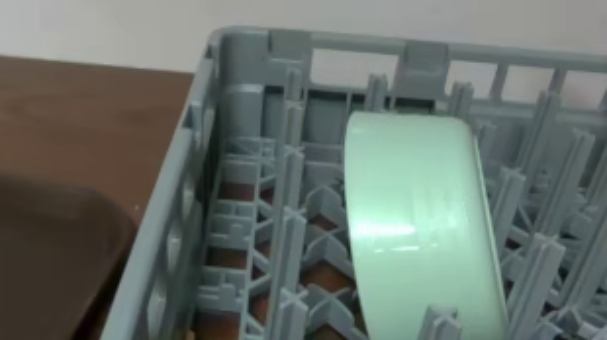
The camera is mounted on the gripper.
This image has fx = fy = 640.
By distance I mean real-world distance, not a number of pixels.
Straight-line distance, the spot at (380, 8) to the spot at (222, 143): 0.21m.
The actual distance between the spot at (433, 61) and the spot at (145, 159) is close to 0.21m.
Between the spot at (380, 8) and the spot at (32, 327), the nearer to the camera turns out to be the spot at (32, 327).
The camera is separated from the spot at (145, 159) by 0.46m.
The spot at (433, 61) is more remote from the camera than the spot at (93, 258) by 0.07m.
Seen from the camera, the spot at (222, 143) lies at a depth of 0.44m.
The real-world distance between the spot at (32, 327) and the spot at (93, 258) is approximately 0.06m.
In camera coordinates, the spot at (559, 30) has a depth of 0.57m.
